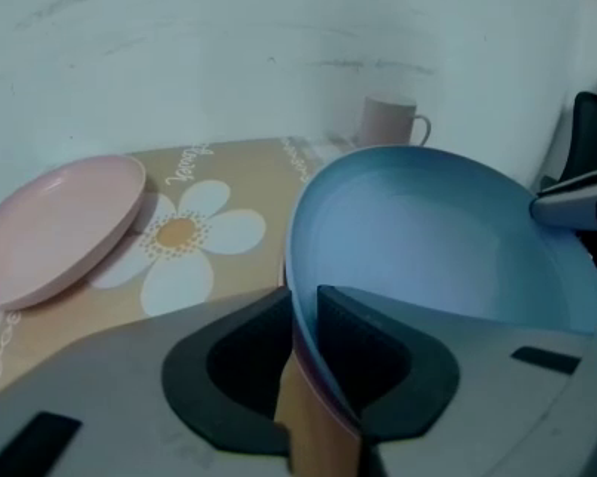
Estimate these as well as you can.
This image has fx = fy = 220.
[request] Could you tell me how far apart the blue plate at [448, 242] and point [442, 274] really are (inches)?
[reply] My estimate is 1.3 inches.
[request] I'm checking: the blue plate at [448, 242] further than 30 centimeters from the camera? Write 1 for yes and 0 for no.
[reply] 0
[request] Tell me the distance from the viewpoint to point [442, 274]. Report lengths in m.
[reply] Looks like 0.161 meters.
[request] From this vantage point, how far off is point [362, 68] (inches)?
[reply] 12.5 inches or so.
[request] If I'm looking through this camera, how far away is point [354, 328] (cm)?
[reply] Somewhere near 8.2 centimeters.
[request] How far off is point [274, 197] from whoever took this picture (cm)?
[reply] About 25.2 centimeters from the camera.
